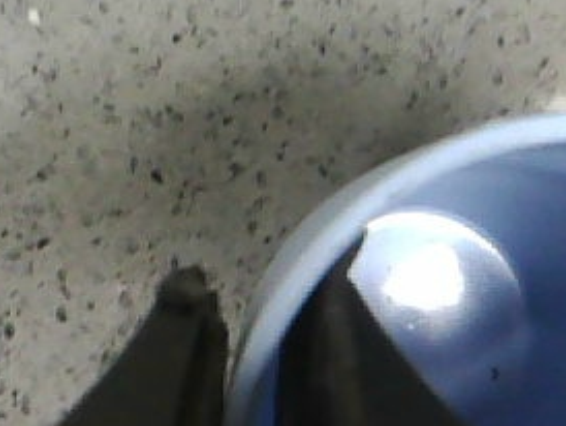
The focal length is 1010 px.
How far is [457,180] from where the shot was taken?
165 millimetres

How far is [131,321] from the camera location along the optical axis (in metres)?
0.206

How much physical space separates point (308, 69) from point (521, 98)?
1.81 inches

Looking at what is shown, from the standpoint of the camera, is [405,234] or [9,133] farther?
[9,133]

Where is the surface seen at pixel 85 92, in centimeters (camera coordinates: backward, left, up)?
(-20.8, 4.1, 2.5)

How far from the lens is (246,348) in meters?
0.105

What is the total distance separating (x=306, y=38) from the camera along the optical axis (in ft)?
0.696

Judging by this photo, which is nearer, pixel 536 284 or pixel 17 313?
pixel 536 284

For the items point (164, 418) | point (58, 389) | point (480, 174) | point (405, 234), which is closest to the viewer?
point (164, 418)

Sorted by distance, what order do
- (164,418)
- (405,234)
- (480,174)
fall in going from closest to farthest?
1. (164,418)
2. (480,174)
3. (405,234)

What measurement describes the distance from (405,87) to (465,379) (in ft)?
0.209

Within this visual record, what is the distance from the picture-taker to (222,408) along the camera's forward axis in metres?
0.105

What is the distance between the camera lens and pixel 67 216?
206mm

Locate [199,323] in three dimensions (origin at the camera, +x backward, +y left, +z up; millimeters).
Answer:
(-105, 9, -11)

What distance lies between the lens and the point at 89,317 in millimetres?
205

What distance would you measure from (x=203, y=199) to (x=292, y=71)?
33 mm

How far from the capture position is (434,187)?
0.169 meters

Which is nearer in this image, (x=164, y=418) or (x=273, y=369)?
(x=164, y=418)

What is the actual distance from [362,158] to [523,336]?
52mm

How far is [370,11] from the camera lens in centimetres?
21.4

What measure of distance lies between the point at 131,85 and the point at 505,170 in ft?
0.288

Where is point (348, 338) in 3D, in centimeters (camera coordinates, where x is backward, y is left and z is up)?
(-10.0, -0.6, -1.2)
